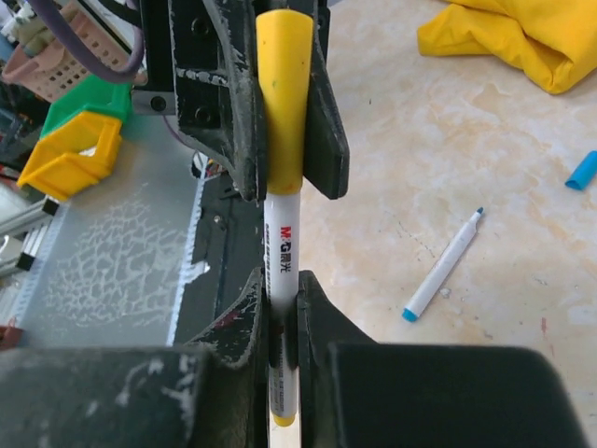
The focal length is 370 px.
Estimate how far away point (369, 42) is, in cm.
49.6
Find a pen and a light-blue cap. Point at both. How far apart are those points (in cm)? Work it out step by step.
Pen: pixel (438, 274), depth ≈ 28.9 cm
Light-blue cap: pixel (583, 175), depth ≈ 27.0 cm
Offset across the image ≈ 12.8 cm
Depth offset = 28.9 − 27.0 = 1.9 cm
Distance = √(offset across the image² + depth offset²) = √(12.8² + 1.9²) = 12.9 cm
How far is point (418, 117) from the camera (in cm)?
38.9
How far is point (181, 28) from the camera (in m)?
0.126
